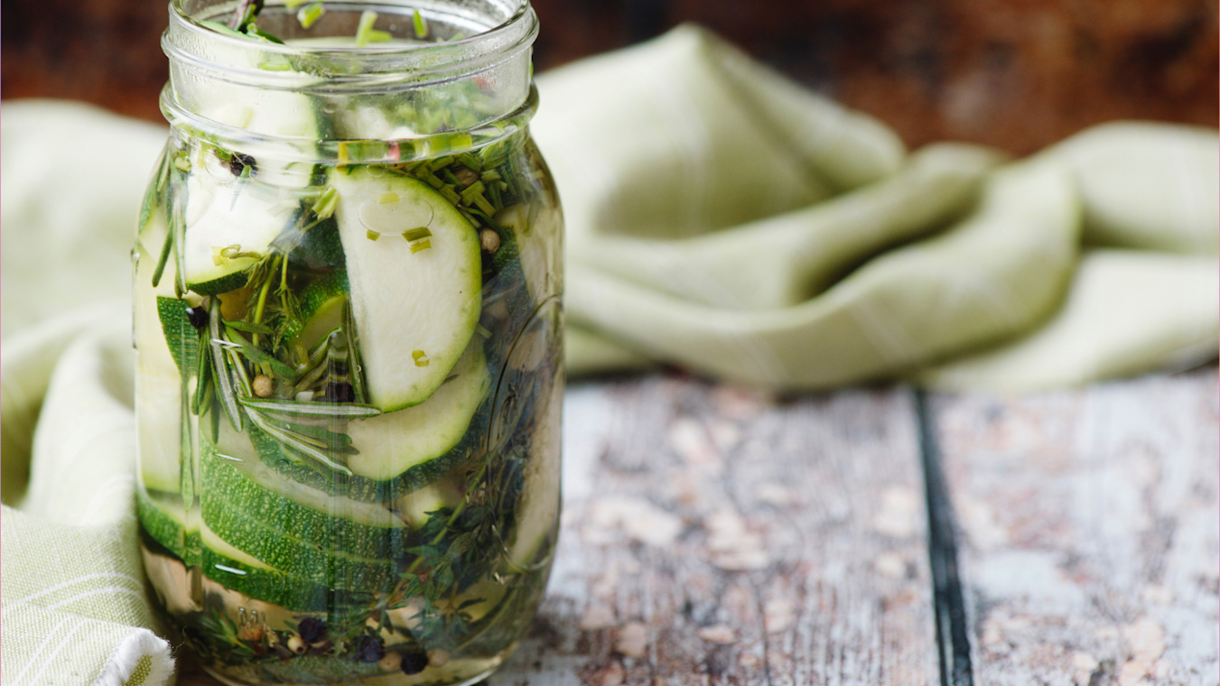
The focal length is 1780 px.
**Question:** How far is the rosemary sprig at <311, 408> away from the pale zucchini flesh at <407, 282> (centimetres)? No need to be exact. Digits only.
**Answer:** 3

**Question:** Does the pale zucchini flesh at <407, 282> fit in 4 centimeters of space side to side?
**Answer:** yes

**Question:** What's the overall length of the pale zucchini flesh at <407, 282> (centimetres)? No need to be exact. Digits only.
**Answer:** 4

